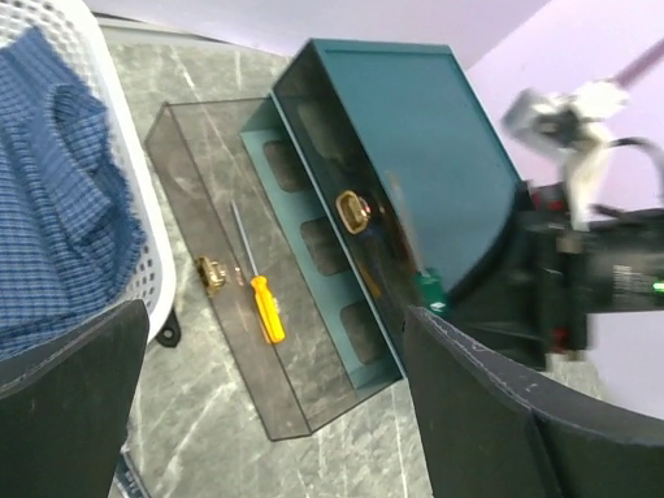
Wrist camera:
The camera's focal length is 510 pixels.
the blue checked cloth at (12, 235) side-to-side offset from the jaws: 21 cm to the left
the blue checked cloth offset from fingertips along pointing direction: 17 cm
